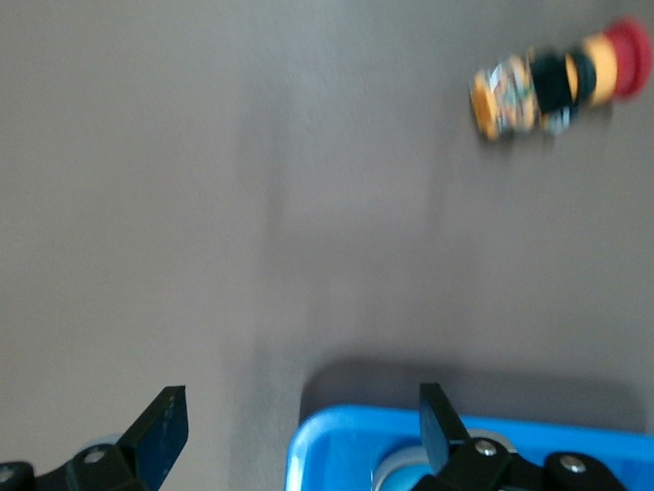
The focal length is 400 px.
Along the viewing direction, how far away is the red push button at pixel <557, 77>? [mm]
Around 194mm
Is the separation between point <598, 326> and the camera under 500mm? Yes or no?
Yes
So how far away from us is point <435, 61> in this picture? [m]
Around 0.224m
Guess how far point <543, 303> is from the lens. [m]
Around 0.243m
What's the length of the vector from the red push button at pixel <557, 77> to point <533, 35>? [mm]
Around 43mm
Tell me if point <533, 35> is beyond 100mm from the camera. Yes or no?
Yes
